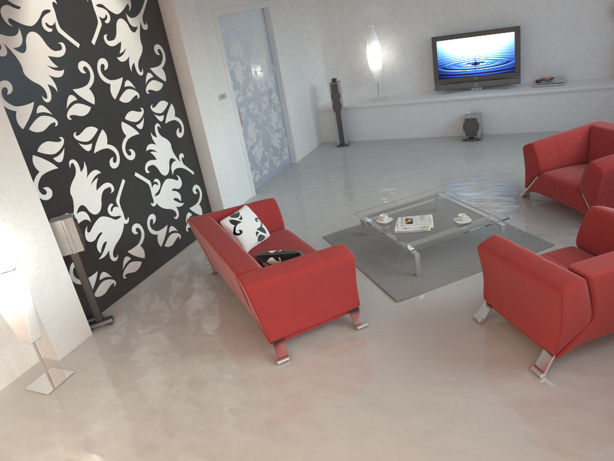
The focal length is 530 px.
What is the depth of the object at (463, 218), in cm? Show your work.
Opposite edges: (453, 218), (471, 218)
True size ≈ 17.4 cm
Size in pixels = 471 − 453 = 18 px
Distance = focal length × true size / size in pixels = 530 × 17.4 / 18 = 512.3 cm
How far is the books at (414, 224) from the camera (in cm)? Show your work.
Opposite edges: (395, 225), (433, 222)
True size ≈ 37.4 cm
Size in pixels = √((433 − 395)² + (225 − 222)²) = 38 px
Distance = focal length × true size / size in pixels = 530 × 37.4 / 38 = 521.6 cm
